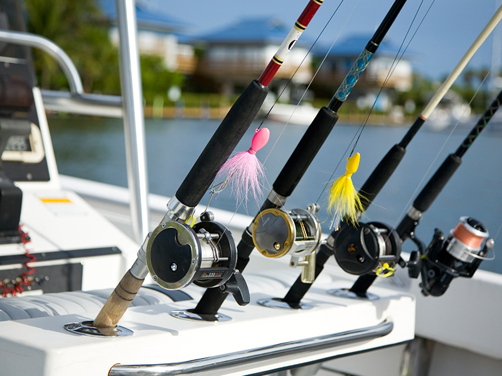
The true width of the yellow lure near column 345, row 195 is 0.05 m.
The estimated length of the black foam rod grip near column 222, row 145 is 0.22 m.
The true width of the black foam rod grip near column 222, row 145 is 0.04 m.
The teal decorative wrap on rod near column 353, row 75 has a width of 0.02 m.
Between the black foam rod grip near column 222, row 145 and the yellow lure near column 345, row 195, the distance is 0.27 m.
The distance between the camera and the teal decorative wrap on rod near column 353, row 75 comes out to 1.62 m.
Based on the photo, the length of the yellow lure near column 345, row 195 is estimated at 0.14 m.
